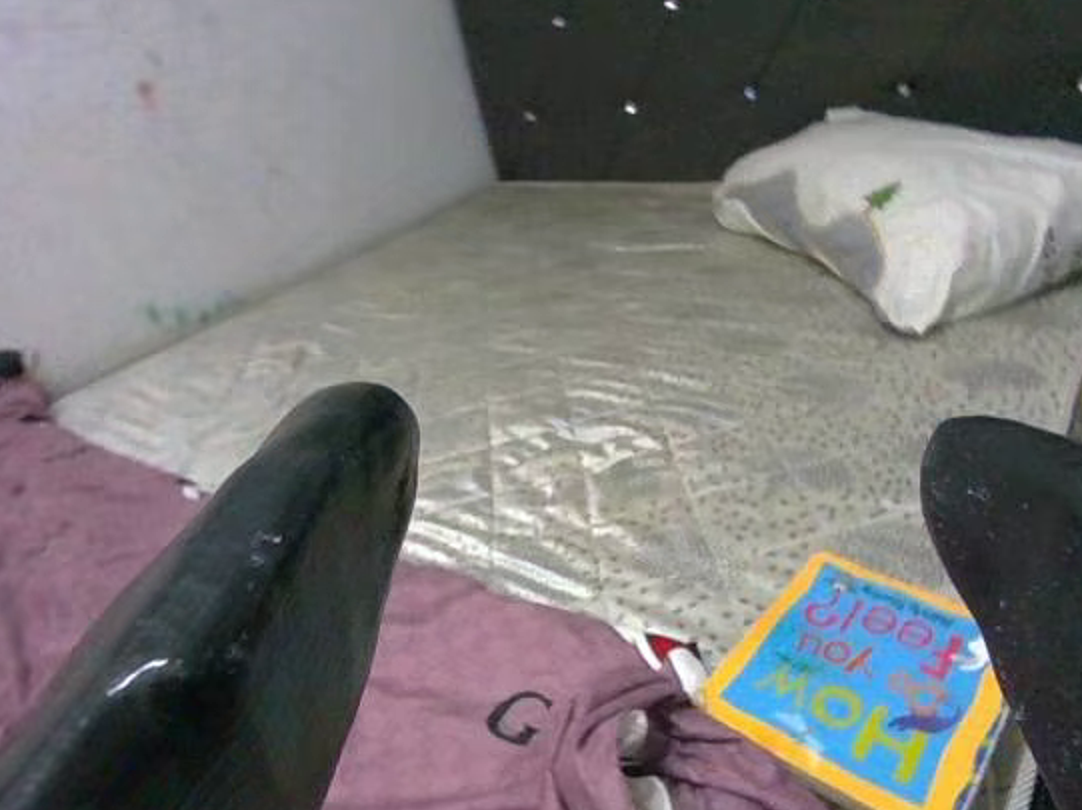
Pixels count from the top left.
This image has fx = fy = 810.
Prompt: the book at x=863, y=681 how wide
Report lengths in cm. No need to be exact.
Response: 16 centimeters

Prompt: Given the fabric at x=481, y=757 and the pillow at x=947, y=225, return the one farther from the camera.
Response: The pillow

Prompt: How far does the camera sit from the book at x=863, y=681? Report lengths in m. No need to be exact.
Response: 0.52 meters

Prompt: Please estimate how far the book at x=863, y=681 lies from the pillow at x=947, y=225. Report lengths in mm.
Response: 594 millimeters

